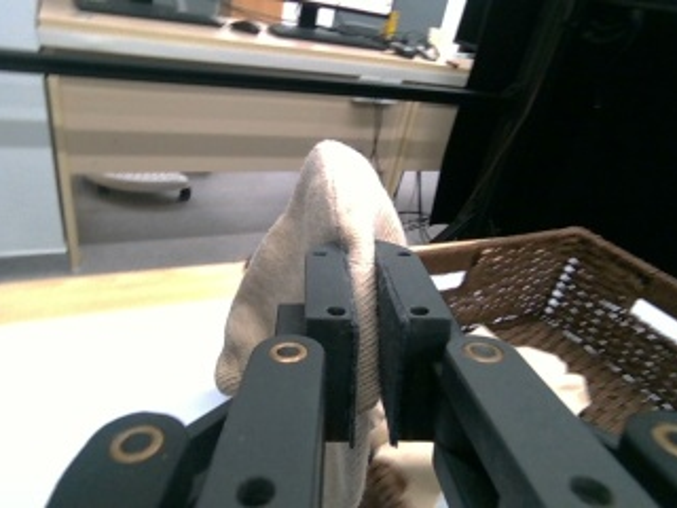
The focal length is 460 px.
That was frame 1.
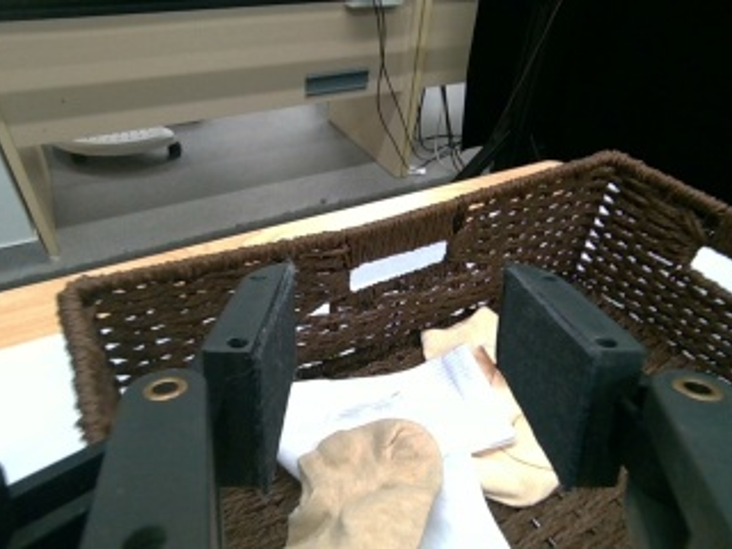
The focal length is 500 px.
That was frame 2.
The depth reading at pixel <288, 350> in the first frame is 0.07 meters.
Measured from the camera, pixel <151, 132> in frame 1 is 1.38 meters away.
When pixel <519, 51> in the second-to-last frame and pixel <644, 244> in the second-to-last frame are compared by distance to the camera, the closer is pixel <644, 244> in the second-to-last frame.
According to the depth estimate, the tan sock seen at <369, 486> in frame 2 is 0.24 meters from the camera.
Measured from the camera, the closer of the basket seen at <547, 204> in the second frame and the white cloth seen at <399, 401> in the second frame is the white cloth.
